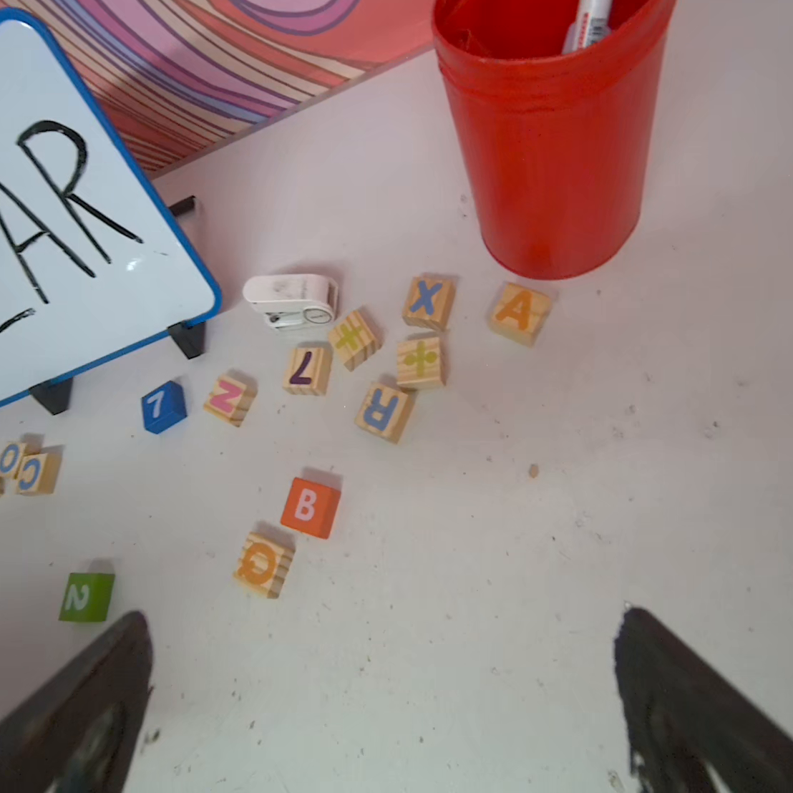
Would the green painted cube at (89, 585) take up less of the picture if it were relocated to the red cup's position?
no
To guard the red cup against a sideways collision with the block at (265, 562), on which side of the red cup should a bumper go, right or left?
left
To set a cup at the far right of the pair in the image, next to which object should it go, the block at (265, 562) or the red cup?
the red cup
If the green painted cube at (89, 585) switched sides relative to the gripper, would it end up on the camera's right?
yes
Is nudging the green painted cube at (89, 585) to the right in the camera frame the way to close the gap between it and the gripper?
yes
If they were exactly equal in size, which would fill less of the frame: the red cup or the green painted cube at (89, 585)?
the green painted cube
